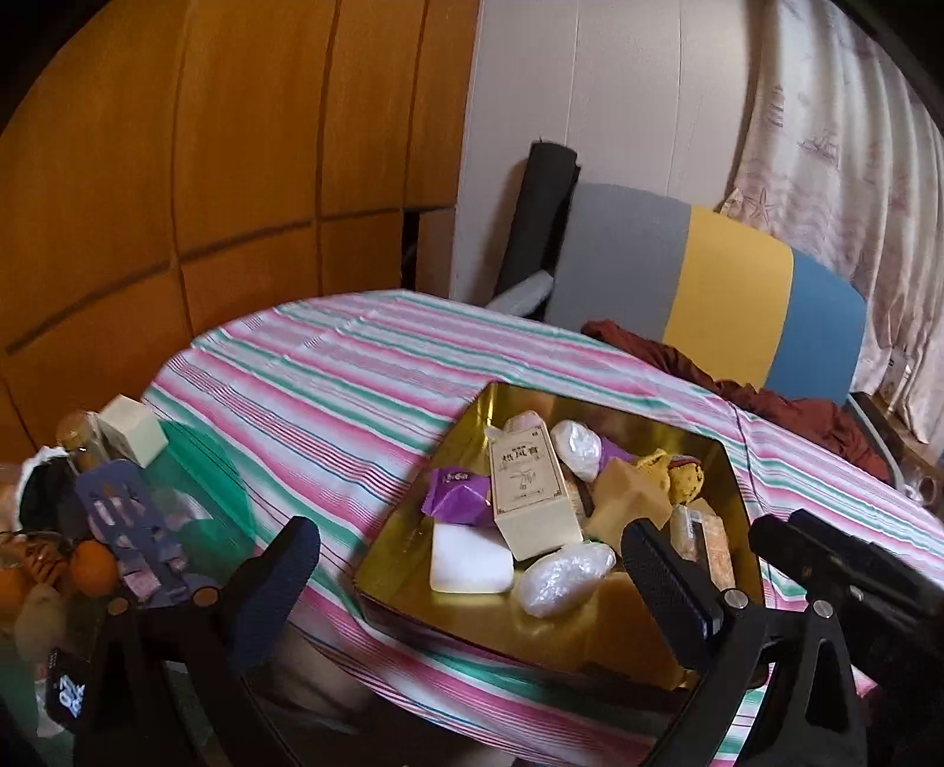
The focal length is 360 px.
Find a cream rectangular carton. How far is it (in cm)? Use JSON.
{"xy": [531, 493], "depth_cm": 23.5}
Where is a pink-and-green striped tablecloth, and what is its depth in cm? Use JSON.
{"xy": [331, 366], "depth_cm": 48.3}
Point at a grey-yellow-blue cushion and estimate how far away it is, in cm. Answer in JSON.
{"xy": [726, 284], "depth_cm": 82.2}
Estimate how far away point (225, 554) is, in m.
0.24
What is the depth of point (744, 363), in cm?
86.0
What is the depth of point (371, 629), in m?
0.21
